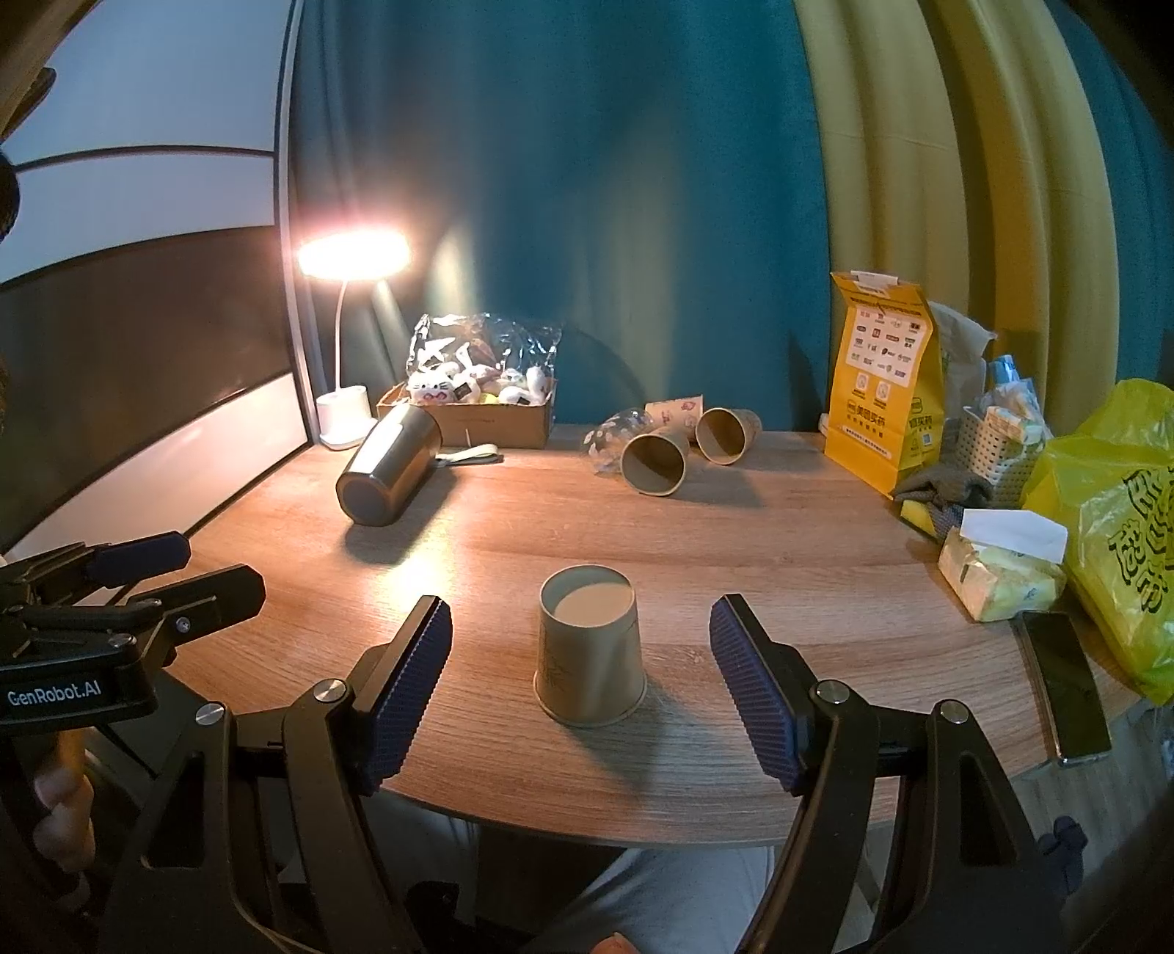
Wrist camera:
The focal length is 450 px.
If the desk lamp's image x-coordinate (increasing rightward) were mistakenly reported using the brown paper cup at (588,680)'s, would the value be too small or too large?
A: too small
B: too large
B: too large
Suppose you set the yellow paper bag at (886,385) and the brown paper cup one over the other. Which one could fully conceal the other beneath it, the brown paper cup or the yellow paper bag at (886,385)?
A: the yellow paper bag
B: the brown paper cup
A: the yellow paper bag
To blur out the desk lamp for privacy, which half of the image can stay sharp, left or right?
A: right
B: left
A: right
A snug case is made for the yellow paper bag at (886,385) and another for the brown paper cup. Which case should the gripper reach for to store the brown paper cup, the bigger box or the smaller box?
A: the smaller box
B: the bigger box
A: the smaller box
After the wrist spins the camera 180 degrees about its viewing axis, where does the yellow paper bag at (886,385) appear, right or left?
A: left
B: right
A: left
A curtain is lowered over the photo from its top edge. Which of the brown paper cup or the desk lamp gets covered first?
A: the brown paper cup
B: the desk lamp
B: the desk lamp
